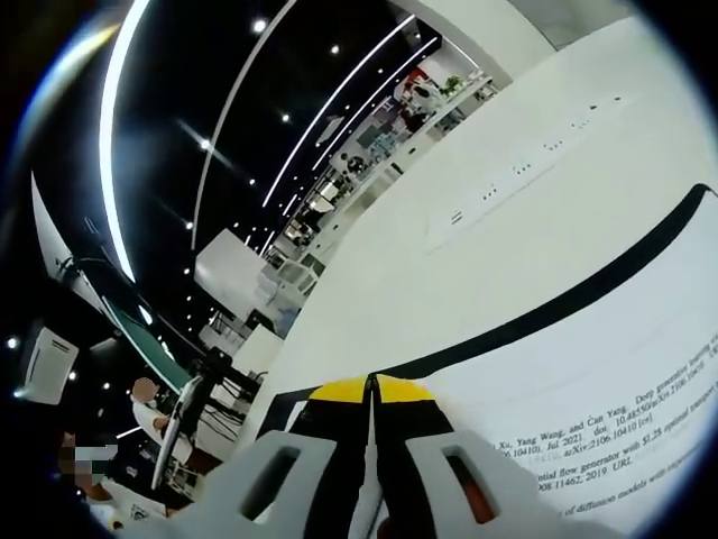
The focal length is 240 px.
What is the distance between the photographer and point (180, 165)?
2.158 m

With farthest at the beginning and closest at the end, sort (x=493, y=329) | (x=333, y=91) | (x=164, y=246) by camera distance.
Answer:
1. (x=333, y=91)
2. (x=164, y=246)
3. (x=493, y=329)

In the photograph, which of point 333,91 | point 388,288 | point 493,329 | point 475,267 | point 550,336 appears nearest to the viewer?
point 550,336

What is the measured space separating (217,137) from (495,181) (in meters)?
3.192

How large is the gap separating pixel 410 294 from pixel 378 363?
2.61 inches

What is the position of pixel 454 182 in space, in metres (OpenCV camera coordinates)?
(0.120, -0.128, 0.296)

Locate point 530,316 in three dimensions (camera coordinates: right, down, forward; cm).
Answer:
(7.5, 1.9, 9.1)

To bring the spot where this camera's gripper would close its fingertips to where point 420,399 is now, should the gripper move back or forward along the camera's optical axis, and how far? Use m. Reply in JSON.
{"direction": "back", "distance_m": 0.043}

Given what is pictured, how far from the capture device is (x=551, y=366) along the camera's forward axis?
6.2cm

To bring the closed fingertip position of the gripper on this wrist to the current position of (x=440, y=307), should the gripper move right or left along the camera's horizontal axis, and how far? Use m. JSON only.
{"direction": "right", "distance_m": 0.046}

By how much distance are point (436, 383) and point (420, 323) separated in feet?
0.212

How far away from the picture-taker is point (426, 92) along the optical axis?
308.3cm

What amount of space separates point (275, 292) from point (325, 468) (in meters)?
3.932

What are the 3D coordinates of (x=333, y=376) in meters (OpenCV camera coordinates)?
(-0.033, 0.098, 0.214)

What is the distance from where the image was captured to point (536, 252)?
0.362ft

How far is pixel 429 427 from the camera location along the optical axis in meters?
0.064

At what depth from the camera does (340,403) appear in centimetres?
7.7

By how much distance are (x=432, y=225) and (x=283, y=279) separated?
333.2 cm

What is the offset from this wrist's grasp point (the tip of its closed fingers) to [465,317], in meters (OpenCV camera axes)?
(0.053, -0.037, 0.006)

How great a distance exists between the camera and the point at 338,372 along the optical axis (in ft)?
0.701

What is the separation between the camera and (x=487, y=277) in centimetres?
13.5

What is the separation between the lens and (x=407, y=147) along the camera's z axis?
6.131ft

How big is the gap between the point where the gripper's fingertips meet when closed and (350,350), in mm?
103

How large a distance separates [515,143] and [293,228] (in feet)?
17.586

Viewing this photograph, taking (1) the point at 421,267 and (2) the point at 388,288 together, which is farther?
(2) the point at 388,288

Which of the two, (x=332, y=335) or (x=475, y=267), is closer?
(x=475, y=267)
